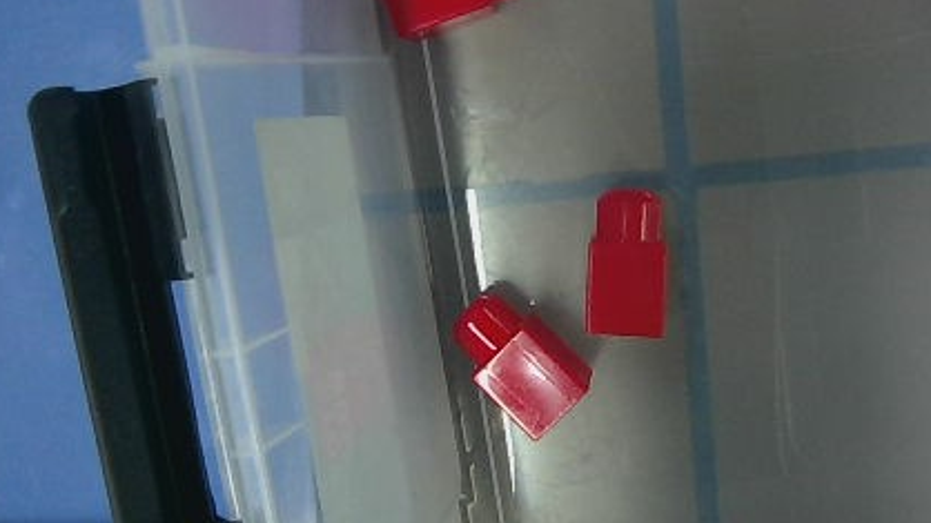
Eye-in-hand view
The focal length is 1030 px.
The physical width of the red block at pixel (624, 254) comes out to 3 centimeters.
